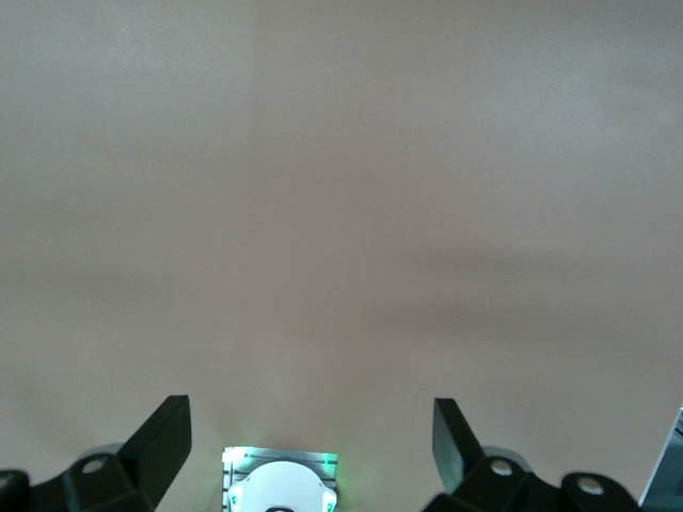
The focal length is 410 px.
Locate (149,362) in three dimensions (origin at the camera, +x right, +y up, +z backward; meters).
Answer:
(-0.307, -0.165, -0.650)

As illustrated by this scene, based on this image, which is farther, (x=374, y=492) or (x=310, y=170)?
(x=374, y=492)

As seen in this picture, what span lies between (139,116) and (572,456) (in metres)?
0.89

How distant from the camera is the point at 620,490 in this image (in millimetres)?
95

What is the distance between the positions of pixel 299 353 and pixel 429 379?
8.51 inches

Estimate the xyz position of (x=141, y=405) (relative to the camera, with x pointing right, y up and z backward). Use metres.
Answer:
(-0.333, -0.244, -0.673)

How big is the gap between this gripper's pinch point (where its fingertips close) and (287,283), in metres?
0.46

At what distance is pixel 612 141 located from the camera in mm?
571

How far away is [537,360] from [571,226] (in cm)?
22.3

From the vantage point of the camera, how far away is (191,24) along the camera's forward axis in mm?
514

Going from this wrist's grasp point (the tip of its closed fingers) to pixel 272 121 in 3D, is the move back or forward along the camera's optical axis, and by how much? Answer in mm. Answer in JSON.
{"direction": "forward", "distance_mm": 385}

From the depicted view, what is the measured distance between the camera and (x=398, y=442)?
27.87 inches

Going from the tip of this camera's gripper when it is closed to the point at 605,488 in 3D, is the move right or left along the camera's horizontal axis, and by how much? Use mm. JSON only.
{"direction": "right", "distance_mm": 70}

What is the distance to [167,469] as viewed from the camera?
0.13 metres

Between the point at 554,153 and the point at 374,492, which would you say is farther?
the point at 374,492

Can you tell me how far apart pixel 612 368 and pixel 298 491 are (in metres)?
0.55

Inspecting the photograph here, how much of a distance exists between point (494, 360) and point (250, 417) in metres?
0.41

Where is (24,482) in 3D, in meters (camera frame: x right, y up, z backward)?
(-0.083, -0.058, -0.106)

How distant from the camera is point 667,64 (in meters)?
0.54

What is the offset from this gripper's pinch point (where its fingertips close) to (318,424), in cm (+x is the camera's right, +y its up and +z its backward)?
(-3.2, -22.0, -52.8)

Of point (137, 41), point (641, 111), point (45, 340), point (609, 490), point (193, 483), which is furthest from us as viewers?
point (193, 483)

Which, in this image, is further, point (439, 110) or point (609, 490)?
point (439, 110)

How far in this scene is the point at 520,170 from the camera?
57.9 cm

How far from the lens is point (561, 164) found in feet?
1.90

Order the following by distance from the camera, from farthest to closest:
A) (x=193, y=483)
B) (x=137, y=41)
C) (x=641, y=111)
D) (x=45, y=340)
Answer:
(x=193, y=483) > (x=45, y=340) > (x=641, y=111) > (x=137, y=41)

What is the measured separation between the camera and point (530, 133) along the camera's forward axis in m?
0.56

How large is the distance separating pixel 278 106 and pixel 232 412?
48.7 centimetres
